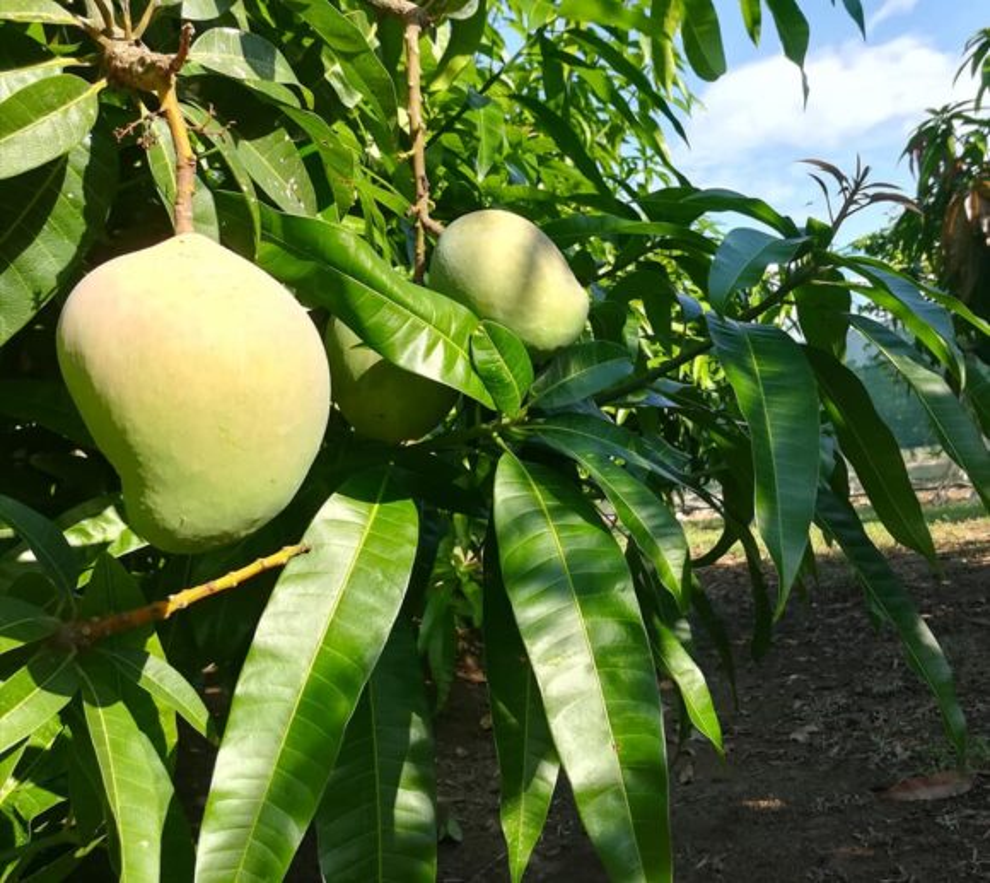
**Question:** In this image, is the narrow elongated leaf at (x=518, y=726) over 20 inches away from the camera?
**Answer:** yes

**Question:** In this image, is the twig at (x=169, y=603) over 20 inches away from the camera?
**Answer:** yes

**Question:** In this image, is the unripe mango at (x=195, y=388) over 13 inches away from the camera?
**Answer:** yes

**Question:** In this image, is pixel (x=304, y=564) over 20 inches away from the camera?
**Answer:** yes

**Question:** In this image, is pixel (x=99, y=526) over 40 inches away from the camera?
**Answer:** no

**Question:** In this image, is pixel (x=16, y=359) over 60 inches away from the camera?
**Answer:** no

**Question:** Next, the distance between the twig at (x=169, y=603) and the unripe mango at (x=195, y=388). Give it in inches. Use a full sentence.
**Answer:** Taking depth into account, the twig at (x=169, y=603) and the unripe mango at (x=195, y=388) are 4.2 inches apart.

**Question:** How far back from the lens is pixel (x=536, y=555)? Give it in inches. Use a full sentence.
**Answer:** The distance from the camera to pixel (x=536, y=555) comes out to 26.2 inches.

